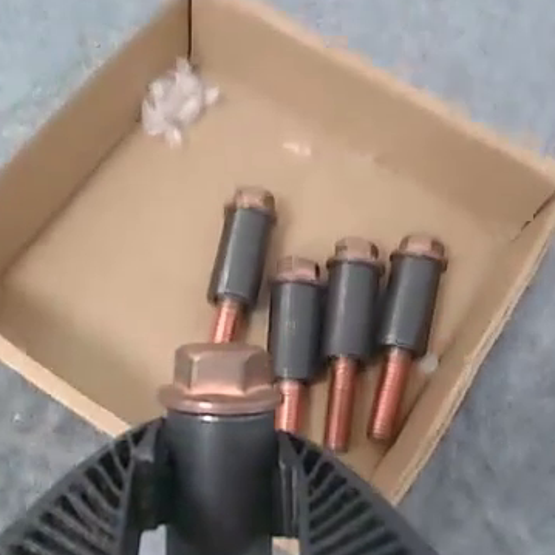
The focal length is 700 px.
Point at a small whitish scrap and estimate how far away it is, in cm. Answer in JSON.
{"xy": [178, 96], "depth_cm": 28.6}
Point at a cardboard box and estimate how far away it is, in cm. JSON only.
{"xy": [71, 269], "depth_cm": 26.5}
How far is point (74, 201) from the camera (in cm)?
27.4
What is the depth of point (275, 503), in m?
0.12
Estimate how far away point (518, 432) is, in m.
0.25
